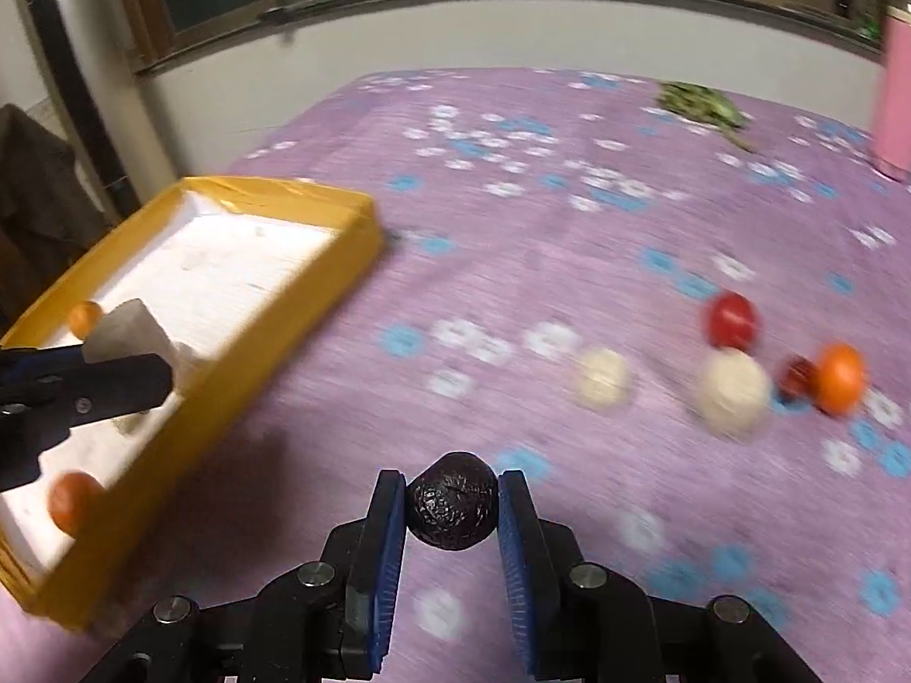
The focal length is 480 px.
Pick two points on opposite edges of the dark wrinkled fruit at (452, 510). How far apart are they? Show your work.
True size ≈ 2.5 cm
Opposite edges: (452, 452), (452, 550)
Apparent size = 550 - 452 = 98 px
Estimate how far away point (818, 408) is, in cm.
18.4
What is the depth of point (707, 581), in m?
0.148
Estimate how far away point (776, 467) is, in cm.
17.2
